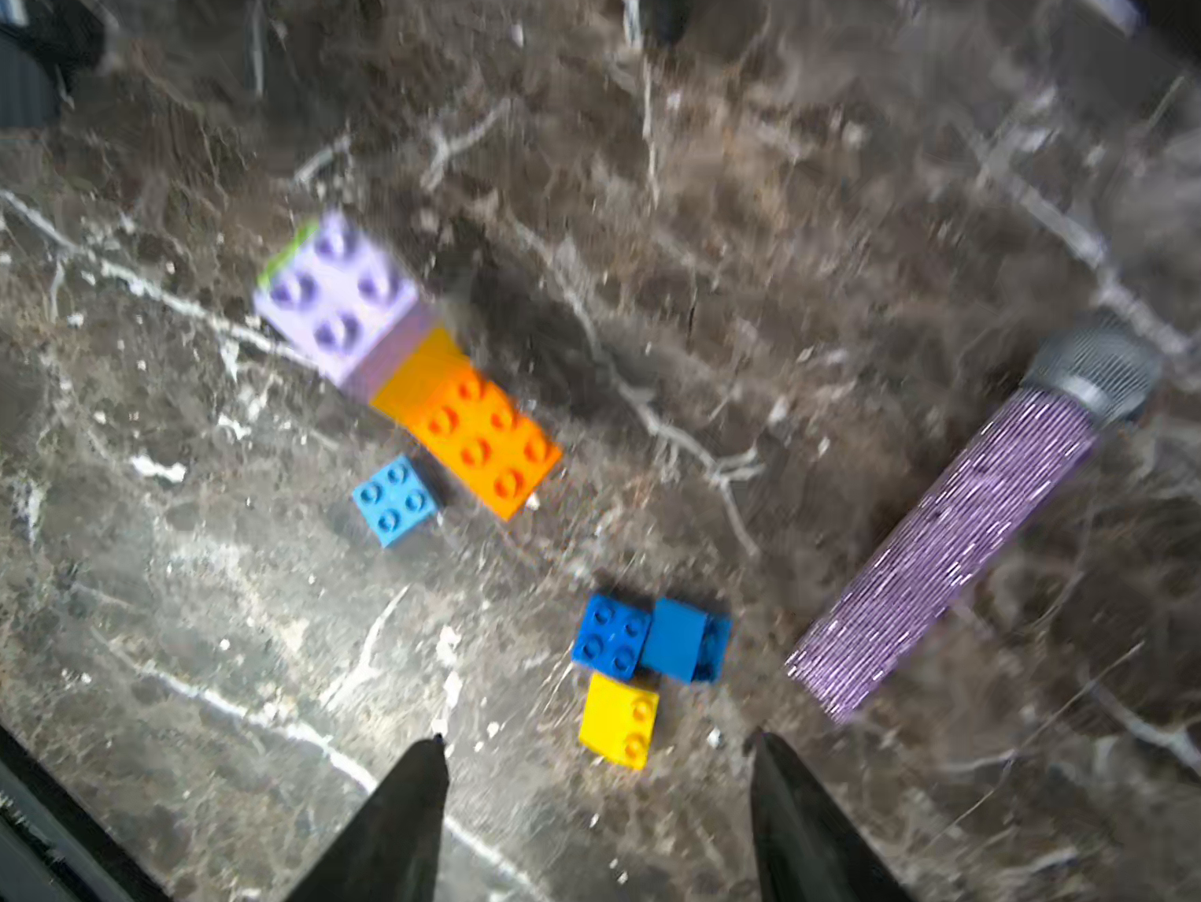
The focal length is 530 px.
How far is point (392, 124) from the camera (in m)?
0.31
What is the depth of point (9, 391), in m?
0.29
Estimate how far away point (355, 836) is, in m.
0.07
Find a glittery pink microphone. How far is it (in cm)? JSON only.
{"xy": [959, 532], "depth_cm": 25.3}
